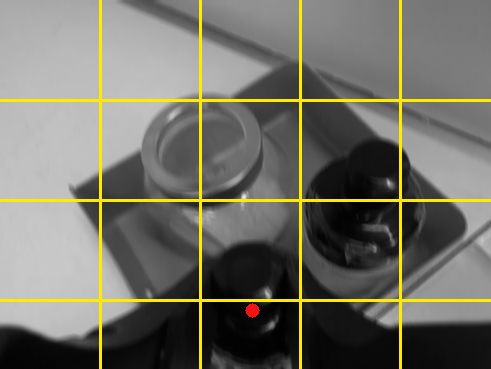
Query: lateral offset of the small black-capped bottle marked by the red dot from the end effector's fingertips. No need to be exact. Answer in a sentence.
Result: Centering the tool tip on the small black-capped bottle marked by the red dot calls for a sideways translation of 1 mm right.
